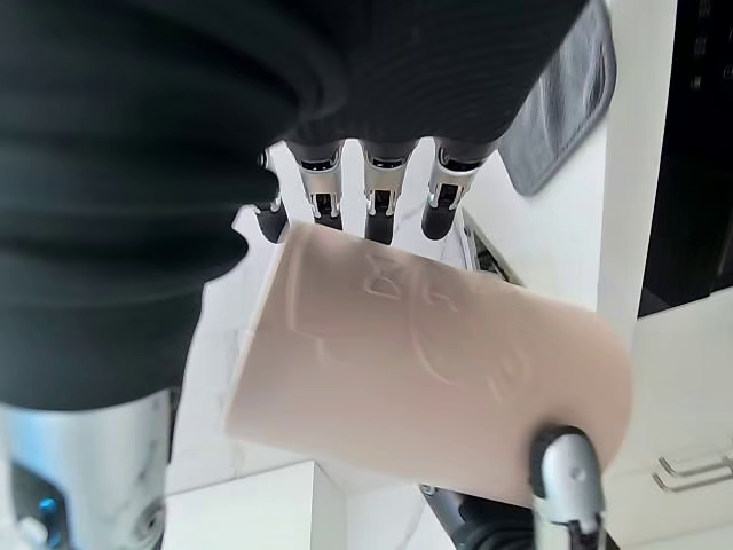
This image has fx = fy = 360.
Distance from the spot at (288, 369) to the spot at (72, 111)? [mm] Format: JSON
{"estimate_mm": 104}
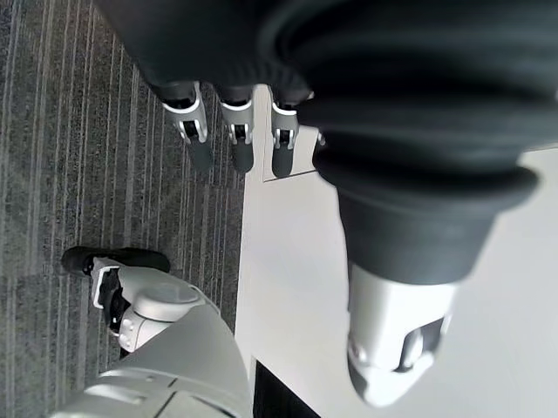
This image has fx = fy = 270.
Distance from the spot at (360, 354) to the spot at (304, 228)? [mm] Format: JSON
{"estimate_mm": 443}
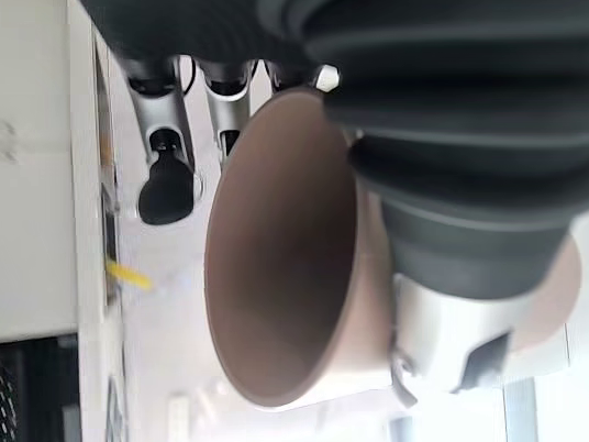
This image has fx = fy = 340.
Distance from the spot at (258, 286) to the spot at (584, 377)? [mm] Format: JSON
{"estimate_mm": 2148}
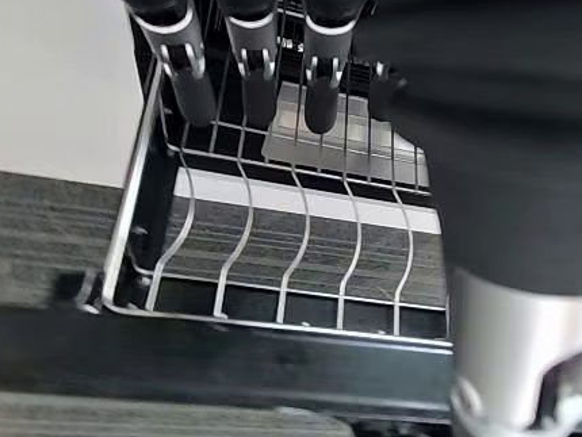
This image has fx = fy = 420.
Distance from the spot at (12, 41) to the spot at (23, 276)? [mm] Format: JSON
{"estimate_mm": 416}
